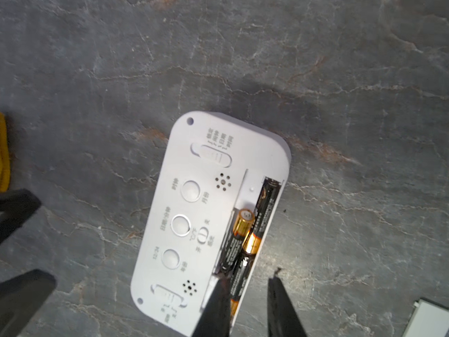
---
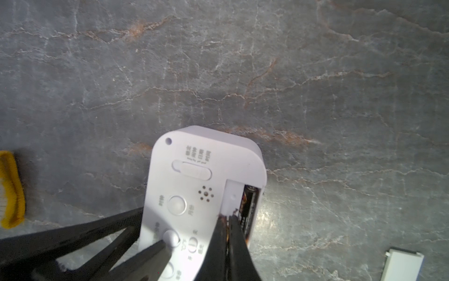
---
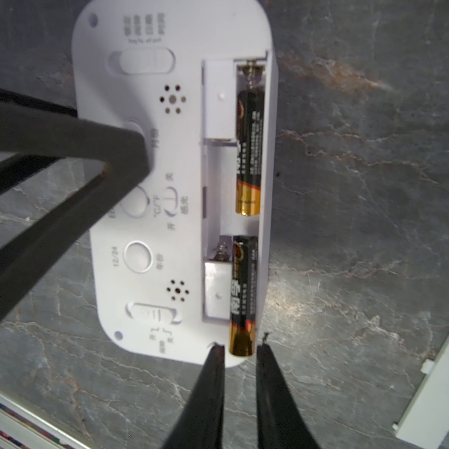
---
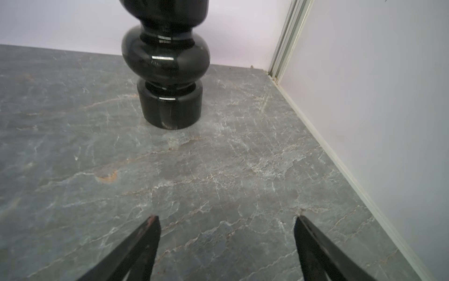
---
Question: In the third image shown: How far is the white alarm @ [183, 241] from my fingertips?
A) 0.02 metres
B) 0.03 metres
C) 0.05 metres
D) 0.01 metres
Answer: C

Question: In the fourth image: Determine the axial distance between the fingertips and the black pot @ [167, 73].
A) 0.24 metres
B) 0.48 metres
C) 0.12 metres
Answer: C

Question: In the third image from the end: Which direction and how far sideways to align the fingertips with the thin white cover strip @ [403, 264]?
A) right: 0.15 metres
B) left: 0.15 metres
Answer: A

